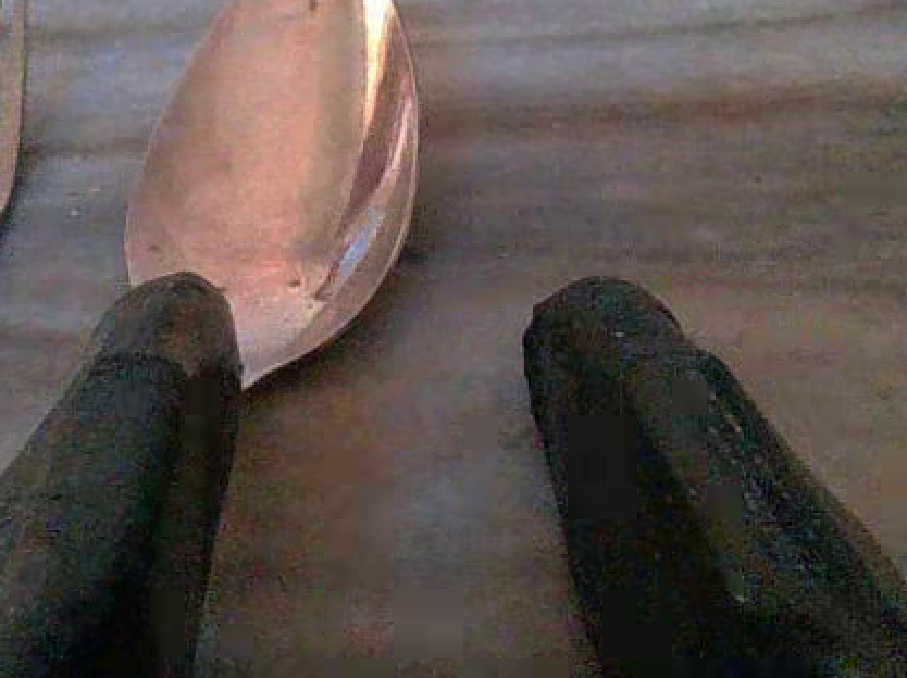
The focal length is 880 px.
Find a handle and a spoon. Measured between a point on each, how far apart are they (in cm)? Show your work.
Handle: at (712, 548), depth ≈ 6.3 cm
Spoon: at (249, 201), depth ≈ 12.5 cm
Difference across the image ≈ 4.9 cm
Depth difference = 12.5 − 6.3 = 6.2 cm
Distance = √(difference across the image² + depth difference²) = √(4.9² + 6.2²) = 7.9 cm
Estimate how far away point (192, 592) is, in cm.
8.0
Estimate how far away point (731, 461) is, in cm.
7.1
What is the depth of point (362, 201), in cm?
12.0
